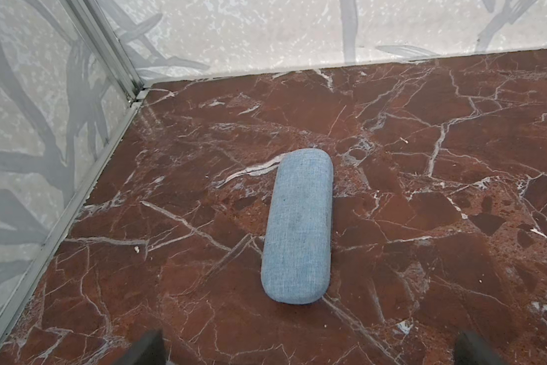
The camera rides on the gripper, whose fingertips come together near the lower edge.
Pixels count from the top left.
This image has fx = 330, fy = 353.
Q1. Does the grey-blue fabric case @ (296, 254) lie closer than 12 cm to the tips of the claw? Reply YES or NO.
A1. NO.

